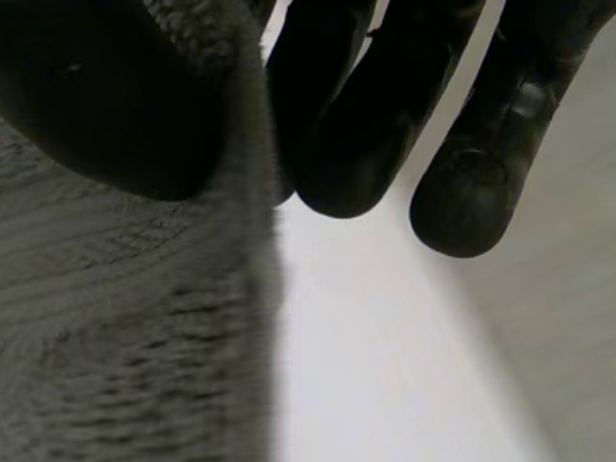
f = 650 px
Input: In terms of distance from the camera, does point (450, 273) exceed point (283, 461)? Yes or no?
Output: Yes
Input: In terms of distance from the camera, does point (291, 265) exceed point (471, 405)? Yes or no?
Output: No
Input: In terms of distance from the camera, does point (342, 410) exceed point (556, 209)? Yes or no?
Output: No
